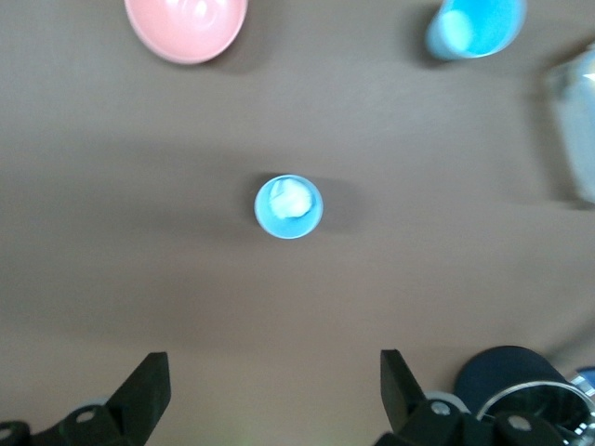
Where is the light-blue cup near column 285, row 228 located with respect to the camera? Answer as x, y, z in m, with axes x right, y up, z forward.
(-0.019, -0.005, 0.483)
